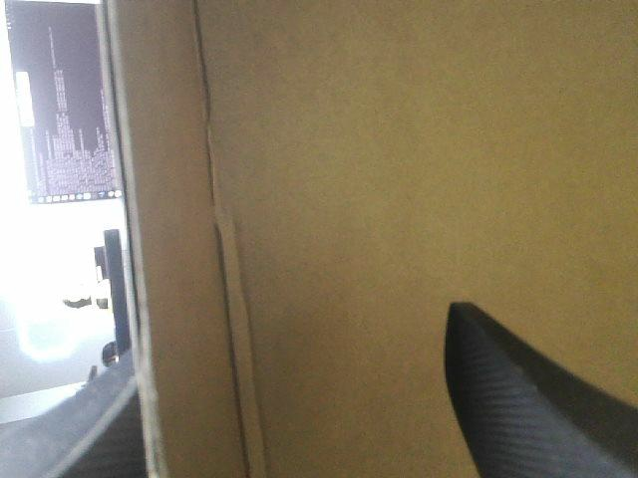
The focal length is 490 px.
estimated depth of the point at 80,171: 2.54 metres
the point at 486,376 vs the point at 31,185 closest: The point at 486,376
true distance the point at 31,185 to the point at 79,309: 0.67 metres
nearer of the point at 463,392 and the point at 50,119: The point at 463,392
